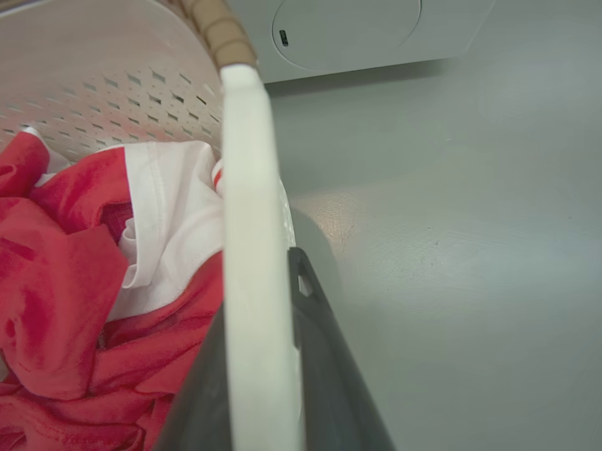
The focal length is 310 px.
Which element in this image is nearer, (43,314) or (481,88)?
(43,314)

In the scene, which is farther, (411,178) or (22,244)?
(411,178)

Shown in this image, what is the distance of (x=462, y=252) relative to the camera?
202 millimetres

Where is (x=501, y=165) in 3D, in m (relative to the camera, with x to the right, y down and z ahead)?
(0.128, -0.038, 0.205)

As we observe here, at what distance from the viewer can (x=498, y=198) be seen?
20.2 centimetres

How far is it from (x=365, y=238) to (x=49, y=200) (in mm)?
196

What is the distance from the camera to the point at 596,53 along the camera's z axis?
0.203 metres

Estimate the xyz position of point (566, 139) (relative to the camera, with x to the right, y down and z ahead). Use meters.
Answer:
(0.165, -0.054, 0.199)

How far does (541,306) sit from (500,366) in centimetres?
4.4

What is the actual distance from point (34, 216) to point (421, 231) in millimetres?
228

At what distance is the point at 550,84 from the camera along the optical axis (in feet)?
0.677

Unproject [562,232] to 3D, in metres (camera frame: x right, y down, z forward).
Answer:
(0.159, 0.004, 0.190)

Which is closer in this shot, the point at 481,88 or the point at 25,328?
the point at 25,328

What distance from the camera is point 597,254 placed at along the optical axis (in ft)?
0.605

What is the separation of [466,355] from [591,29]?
22.5 cm

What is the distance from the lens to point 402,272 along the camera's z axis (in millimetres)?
207

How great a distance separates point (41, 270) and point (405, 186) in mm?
222

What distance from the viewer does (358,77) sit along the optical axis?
0.776 ft

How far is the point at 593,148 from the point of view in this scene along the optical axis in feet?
0.638

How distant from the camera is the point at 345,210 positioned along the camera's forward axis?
22.2 centimetres

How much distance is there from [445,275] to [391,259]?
1.37 inches
